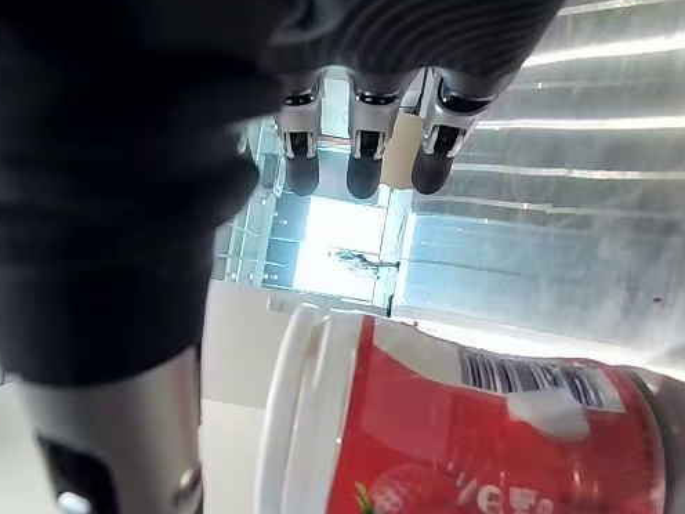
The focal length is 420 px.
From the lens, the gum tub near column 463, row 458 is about 10.1 centimeters away.
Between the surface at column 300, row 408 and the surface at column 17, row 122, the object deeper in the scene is the surface at column 300, row 408.
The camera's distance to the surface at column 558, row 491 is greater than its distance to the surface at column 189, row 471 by 2.9 centimeters.
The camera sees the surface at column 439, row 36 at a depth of 8.4 centimeters.
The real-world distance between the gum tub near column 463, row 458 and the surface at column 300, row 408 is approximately 4.0 centimeters.
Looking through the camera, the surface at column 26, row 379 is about 5.6 centimeters away.
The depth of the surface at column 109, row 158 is 4.5 centimeters.
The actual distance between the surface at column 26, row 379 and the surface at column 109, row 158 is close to 3.6 centimeters.
